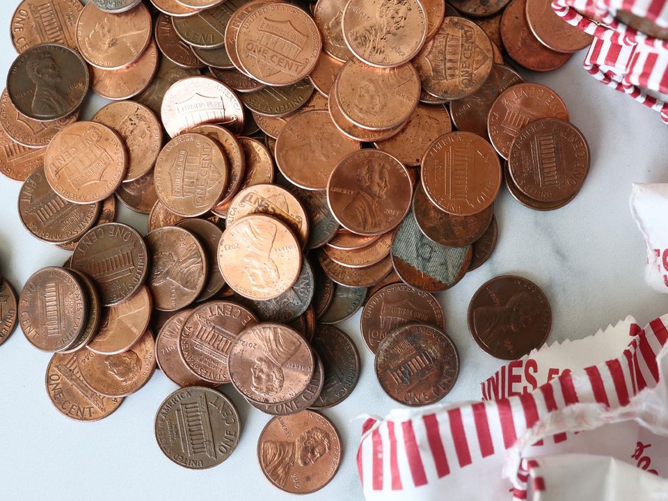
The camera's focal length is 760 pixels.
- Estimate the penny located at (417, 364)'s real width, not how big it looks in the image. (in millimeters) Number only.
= 19
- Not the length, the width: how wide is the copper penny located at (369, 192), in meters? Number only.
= 0.019
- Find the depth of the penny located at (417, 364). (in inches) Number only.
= 6.8
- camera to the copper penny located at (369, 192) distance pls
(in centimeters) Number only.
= 17.3
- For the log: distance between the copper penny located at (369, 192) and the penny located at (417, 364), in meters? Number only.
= 0.041
